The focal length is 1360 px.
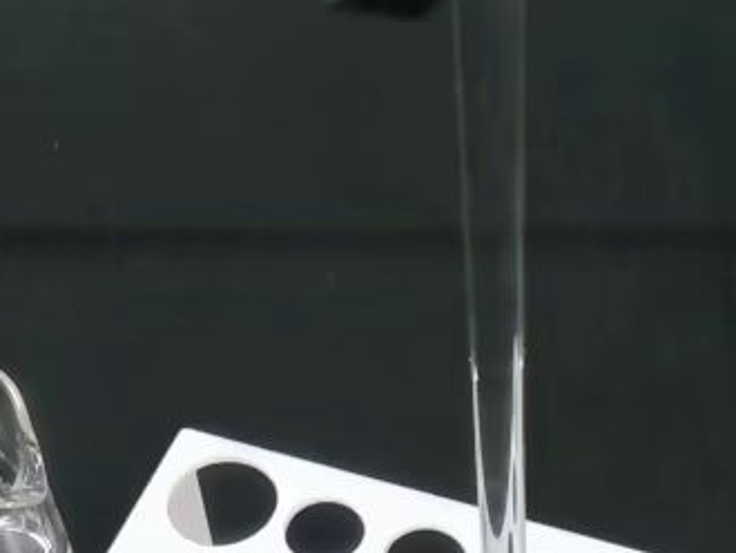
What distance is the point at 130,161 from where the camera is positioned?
0.634 m

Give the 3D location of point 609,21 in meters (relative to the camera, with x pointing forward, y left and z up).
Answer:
(0.696, -0.120, 0.128)

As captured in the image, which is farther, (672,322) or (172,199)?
(172,199)

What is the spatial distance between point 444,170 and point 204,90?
135mm

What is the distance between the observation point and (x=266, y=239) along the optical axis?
0.589m

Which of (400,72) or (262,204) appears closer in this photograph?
(262,204)

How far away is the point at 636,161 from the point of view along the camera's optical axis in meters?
0.615

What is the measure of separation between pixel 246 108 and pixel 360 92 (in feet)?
0.182

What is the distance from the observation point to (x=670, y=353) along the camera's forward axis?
1.742 feet

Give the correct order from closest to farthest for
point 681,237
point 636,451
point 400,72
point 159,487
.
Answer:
point 159,487, point 636,451, point 681,237, point 400,72

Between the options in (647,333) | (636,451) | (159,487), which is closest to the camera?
(159,487)

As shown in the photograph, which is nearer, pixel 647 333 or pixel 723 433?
pixel 723 433

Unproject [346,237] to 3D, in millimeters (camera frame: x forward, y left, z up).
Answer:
(588, 9, 17)

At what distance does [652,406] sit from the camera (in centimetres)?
51.2

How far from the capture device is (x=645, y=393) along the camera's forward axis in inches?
20.38

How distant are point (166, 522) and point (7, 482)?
0.325 ft

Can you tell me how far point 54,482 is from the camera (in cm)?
49.8

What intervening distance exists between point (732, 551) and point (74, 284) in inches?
11.20

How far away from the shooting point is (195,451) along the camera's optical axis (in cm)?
39.0

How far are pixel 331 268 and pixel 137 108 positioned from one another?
154 mm

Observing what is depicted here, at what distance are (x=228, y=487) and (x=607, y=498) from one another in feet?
0.440

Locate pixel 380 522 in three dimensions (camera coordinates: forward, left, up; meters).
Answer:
(0.368, -0.003, -0.067)

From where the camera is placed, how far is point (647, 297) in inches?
21.78
